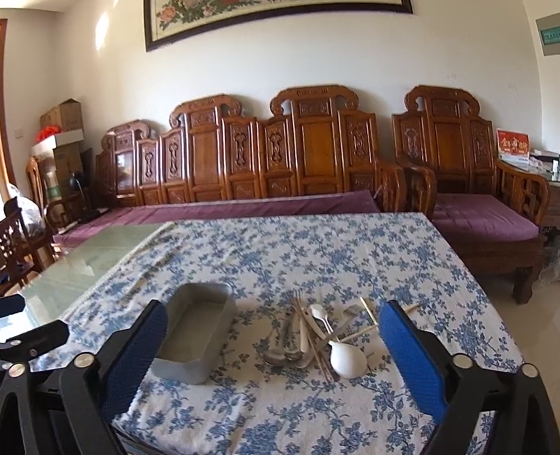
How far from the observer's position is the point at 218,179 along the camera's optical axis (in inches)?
66.02

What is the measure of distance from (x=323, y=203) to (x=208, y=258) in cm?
81.0

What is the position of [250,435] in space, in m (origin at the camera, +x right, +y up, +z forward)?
(-0.036, -0.270, 0.277)

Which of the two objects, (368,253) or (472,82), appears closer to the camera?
(368,253)

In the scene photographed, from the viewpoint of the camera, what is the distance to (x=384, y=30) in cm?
125.3

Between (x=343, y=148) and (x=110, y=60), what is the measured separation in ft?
6.357

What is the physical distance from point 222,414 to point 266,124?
1541mm

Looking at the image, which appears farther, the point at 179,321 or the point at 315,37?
the point at 315,37

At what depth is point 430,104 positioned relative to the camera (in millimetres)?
1329

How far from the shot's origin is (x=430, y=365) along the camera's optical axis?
0.227 ft

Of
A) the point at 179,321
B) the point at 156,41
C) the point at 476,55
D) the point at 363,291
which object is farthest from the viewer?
the point at 156,41

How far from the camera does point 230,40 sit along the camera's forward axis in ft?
4.706

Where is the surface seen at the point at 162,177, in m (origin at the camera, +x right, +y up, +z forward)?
(-0.820, 0.349, 1.760)

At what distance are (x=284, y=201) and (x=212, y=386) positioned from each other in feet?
4.017

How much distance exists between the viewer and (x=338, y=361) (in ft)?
1.201

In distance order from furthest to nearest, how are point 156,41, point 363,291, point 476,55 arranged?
point 156,41
point 476,55
point 363,291

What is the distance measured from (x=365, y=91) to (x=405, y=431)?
5.364ft

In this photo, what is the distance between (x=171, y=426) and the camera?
0.286 metres

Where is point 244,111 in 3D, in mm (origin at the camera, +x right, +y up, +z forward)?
(-221, 736, 1609)

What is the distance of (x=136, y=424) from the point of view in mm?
279

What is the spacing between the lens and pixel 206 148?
1661 mm

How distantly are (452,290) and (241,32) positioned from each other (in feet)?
5.765

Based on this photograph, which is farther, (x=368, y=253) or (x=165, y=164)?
(x=165, y=164)
